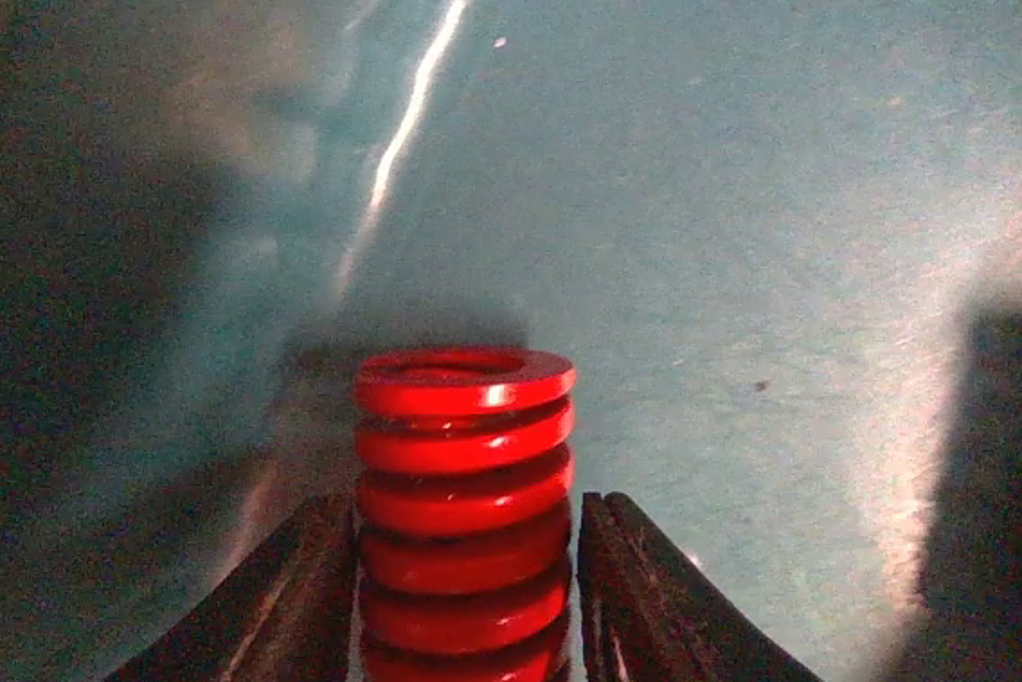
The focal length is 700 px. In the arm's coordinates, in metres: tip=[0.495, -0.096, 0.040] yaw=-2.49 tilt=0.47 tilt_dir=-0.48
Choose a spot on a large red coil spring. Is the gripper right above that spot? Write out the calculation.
Large red coil spring: pixel (465, 450)
Where the gripper would land: (463, 525)
Gap right in the image ~ 0.003 m
Gap up in the image ~ 0.014 m
Image right, in the arm's axes = (cos(yaw), sin(yaw)) = (cos(-2.49), sin(-2.49)) = (-0.795, -0.606)
Image up, in the arm's axes = (-sin(yaw), cos(yaw)) = (0.606, -0.795)
Move = gap right * image right + gap up * image up = 0.003 * (-0.795, -0.606) + 0.014 * (0.606, -0.795) = (0.006, -0.013) m
Target = tip + move = (0.495, -0.096) + (0.006, -0.013) = (0.501, -0.109) m
Distance to move = sqrt(0.006**2 + (-0.013)**2) = 0.014 m
Lined up (within 0.02 m)? 0.014 < 0.02, so yes
